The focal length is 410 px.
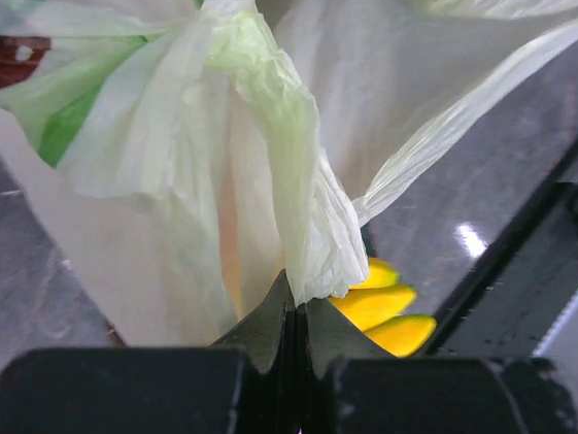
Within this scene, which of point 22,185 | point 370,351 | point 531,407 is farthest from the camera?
point 22,185

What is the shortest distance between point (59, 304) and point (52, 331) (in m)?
0.02

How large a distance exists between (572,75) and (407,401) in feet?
1.79

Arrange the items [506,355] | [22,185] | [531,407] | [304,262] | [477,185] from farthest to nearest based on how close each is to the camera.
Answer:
[506,355], [477,185], [22,185], [304,262], [531,407]

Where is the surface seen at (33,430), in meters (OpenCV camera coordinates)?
(-0.019, 0.016, 0.030)

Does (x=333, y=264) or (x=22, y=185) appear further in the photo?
(x=22, y=185)

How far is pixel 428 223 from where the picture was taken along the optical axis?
38.8 cm

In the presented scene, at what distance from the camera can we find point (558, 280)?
0.46m

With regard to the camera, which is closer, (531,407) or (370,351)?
(531,407)

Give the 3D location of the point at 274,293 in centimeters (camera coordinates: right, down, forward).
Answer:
(-0.4, 2.2, 11.8)

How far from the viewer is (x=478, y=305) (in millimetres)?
421

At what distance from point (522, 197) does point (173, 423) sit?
0.48 m

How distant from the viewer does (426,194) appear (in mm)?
384

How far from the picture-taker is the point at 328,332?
0.09 meters

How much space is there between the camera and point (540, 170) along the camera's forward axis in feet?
1.44

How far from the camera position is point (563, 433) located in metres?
0.03

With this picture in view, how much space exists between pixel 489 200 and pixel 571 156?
0.14m

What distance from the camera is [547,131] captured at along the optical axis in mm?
437

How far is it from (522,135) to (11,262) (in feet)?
1.56

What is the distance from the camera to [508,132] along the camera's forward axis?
0.42 m

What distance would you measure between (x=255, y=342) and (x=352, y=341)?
0.067 feet

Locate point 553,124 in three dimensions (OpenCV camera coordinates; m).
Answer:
(0.296, -0.104, 0.440)
